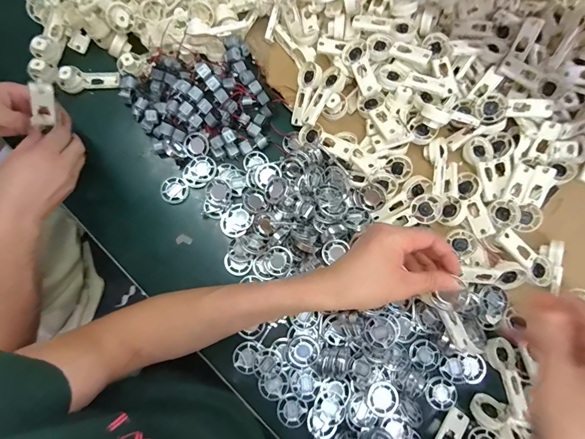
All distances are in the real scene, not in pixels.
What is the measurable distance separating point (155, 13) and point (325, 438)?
0.688 metres

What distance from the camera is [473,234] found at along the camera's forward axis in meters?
0.461

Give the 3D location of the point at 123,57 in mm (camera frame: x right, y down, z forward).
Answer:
(-271, -258, 523)

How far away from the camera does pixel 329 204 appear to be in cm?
46.1

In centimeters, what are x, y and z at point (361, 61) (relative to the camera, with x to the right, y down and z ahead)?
(9.8, -22.7, 48.3)

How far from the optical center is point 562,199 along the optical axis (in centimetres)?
52.2

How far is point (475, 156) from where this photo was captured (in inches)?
19.15

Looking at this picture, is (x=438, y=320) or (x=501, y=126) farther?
(x=501, y=126)

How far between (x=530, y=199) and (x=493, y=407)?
0.280 m

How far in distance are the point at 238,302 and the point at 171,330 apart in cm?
9.0

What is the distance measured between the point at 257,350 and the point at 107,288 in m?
0.345

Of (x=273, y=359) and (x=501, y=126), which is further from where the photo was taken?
(x=501, y=126)

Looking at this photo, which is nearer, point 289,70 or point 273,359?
point 273,359

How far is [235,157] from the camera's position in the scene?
1.716ft

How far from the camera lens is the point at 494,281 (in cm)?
45.5

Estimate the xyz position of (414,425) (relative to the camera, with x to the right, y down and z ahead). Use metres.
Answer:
(0.152, 0.260, 0.424)

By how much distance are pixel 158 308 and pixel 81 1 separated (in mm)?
499

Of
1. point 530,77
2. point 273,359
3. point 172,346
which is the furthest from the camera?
point 530,77

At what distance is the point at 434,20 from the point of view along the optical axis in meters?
0.532

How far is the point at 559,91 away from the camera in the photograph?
48.1cm

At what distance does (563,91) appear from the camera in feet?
1.574

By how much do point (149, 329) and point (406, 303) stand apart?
1.068 ft

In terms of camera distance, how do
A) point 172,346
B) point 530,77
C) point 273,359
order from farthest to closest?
point 530,77 > point 273,359 > point 172,346
